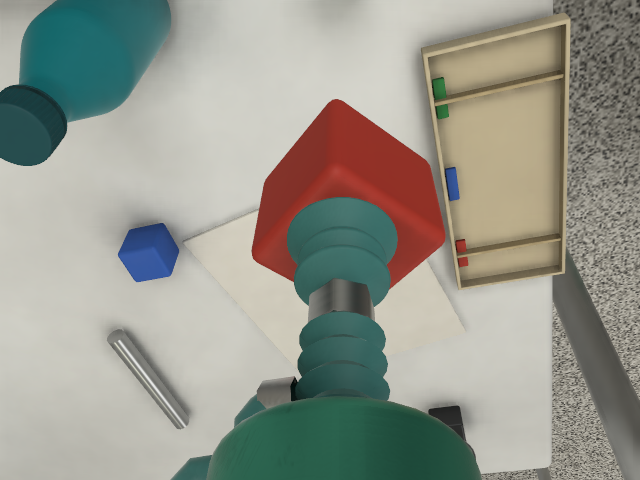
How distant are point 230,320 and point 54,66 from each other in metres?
0.333

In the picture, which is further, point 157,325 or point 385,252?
point 157,325

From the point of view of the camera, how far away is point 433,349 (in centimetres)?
55.9

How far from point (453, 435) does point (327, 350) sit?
27mm

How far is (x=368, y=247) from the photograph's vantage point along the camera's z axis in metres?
0.113

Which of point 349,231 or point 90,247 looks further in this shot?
point 90,247

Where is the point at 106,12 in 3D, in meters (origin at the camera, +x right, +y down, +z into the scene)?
(-0.107, -0.115, 0.277)

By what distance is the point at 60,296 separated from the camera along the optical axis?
0.524 meters

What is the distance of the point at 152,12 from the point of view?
0.316m

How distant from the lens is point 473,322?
530 millimetres

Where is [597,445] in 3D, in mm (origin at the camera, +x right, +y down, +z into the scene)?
(1072, 794, 2124)

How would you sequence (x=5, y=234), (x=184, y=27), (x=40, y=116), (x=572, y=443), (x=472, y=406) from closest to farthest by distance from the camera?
(x=40, y=116), (x=184, y=27), (x=5, y=234), (x=472, y=406), (x=572, y=443)

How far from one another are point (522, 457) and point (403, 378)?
229 mm

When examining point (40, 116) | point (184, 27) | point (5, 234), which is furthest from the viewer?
point (5, 234)

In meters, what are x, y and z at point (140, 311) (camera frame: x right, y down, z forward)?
(-0.175, 0.070, 0.535)

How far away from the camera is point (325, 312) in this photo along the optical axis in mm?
101

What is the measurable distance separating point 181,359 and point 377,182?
1.671ft

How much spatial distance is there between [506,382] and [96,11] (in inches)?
20.42

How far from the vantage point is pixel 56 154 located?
0.421 metres

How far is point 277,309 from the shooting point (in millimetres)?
522

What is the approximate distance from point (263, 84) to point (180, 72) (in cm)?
5.7

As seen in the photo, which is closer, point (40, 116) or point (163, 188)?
point (40, 116)

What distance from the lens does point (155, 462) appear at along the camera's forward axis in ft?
2.387
